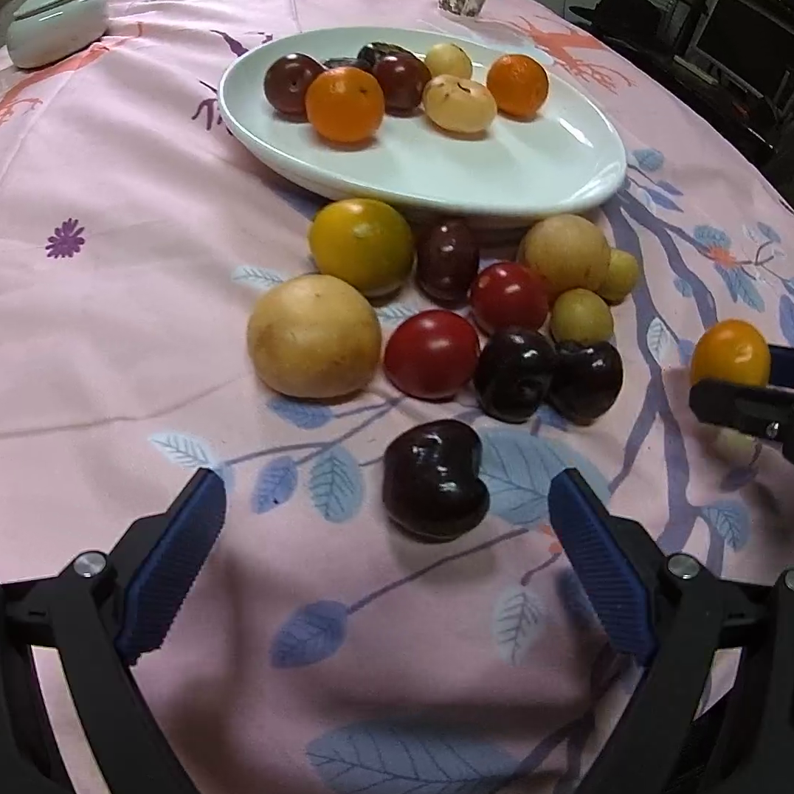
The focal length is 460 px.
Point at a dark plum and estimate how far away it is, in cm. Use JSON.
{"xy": [435, 480], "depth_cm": 12.2}
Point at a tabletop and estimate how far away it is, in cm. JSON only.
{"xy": [15, 338], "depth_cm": 15.3}
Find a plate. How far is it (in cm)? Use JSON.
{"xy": [459, 168], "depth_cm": 24.0}
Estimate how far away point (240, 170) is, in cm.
22.2
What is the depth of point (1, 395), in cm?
13.7
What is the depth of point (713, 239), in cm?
25.0
